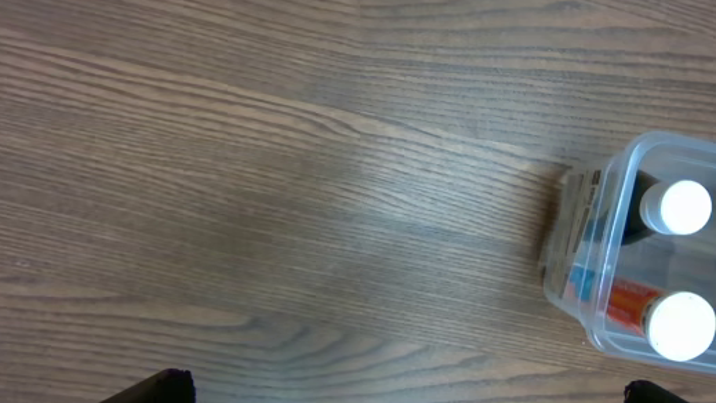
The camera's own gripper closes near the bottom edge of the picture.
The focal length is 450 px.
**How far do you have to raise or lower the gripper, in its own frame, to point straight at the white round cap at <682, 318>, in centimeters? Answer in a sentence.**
Move the gripper 5.8 centimetres down.

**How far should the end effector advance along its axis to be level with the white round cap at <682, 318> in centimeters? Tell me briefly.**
Approx. 10.7 centimetres.

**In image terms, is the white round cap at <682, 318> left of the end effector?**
no

